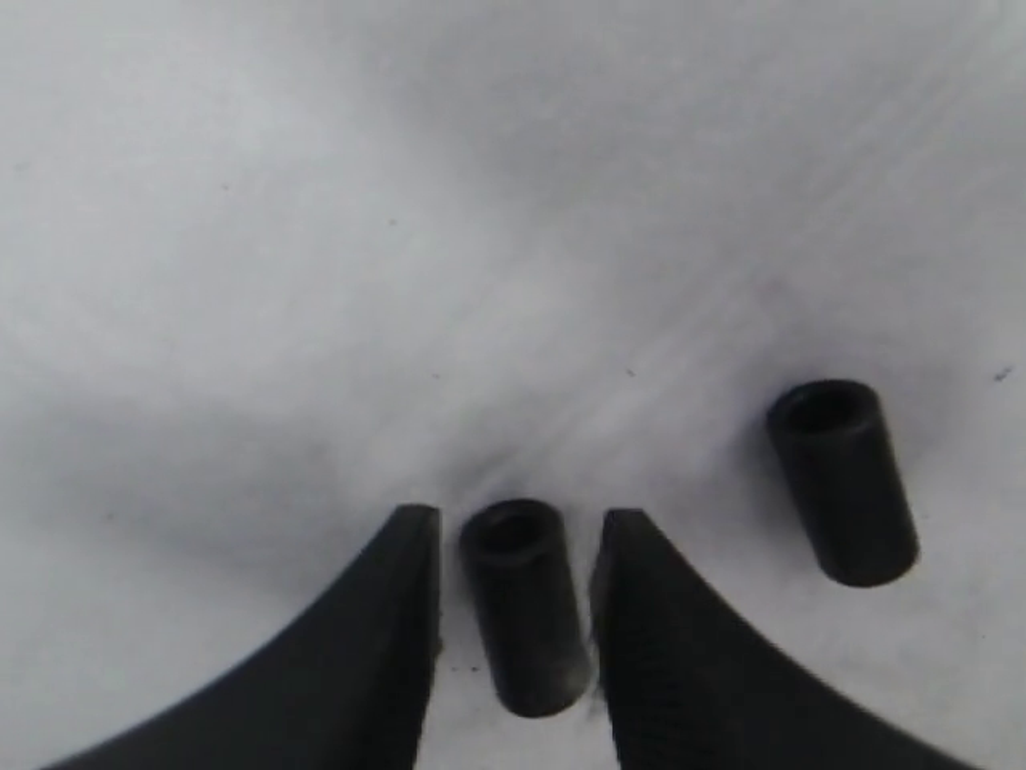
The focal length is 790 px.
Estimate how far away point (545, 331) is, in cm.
13.2
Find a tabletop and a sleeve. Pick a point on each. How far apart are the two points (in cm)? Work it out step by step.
Tabletop: pixel (321, 239), depth ≈ 12.2 cm
Sleeve: pixel (525, 616), depth ≈ 13.4 cm
Offset across the image ≈ 6.9 cm
Depth offset = 13.4 − 12.2 = 1.2 cm
Straight-line distance = √(offset across the image² + depth offset²) = √(6.9² + 1.2²) = 7.0 cm
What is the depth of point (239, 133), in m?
0.115
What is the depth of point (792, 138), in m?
0.126
